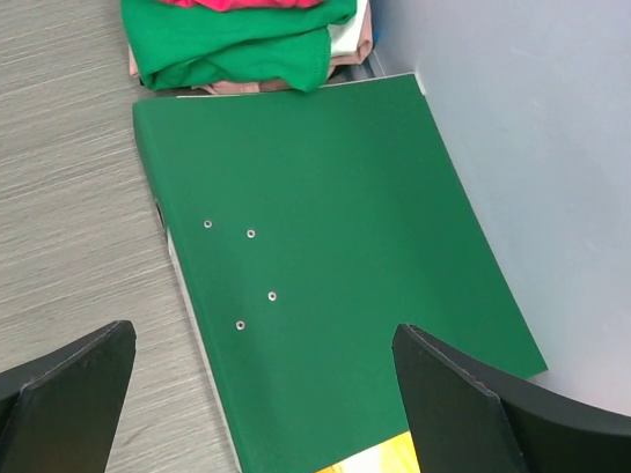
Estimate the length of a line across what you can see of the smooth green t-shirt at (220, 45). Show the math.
Physical size ~ 16.7 cm
Endpoints: (130, 45), (329, 45)
Apparent size = 329 - 130 = 199 px
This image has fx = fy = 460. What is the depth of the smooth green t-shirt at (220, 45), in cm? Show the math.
Depth = focal length * physical size / apparent size = 460 * 16.7 / 199 = 38.6 cm
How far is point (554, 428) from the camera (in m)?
0.065
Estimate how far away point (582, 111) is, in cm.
28.3
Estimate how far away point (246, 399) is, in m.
0.323
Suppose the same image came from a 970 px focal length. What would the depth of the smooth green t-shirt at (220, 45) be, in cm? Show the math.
Depth = focal length * physical size / apparent size = 970 * 16.7 / 199 = 81.4 cm
